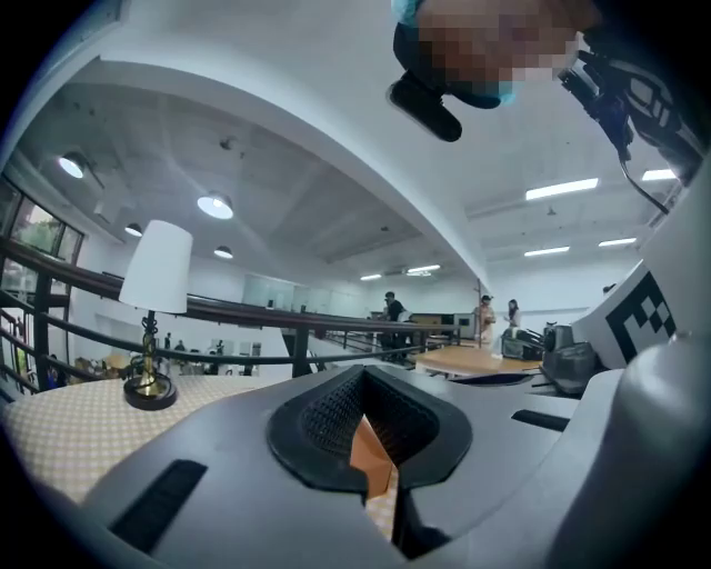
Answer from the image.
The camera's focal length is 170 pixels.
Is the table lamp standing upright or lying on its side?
Standing upright
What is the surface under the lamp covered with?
A yellow and white checked cloth
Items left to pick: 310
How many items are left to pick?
There are 310 items left to pick.
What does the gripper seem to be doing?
Handling a flat orange-brown item
Tell me whether the spot located at (478, 358) is closer to the camera than the spot located at (270, 316). Answer yes or no.
no
